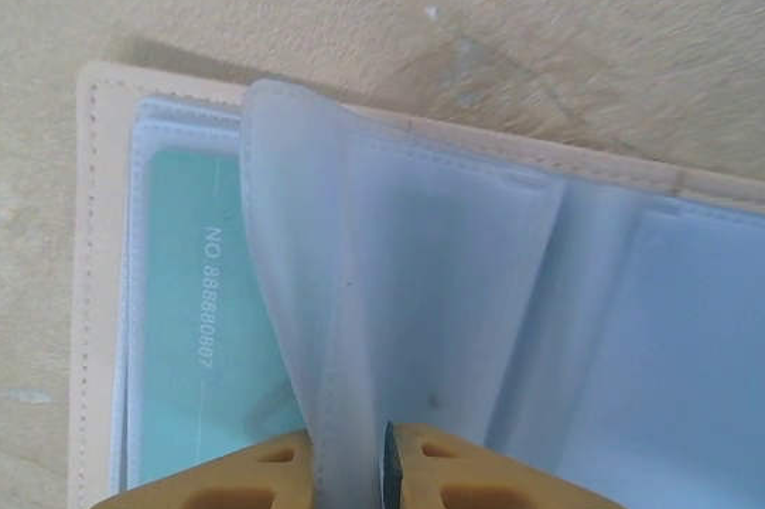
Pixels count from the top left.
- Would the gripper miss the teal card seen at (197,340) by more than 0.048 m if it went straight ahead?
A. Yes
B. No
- B. No
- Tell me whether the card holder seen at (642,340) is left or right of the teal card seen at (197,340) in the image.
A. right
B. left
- A. right
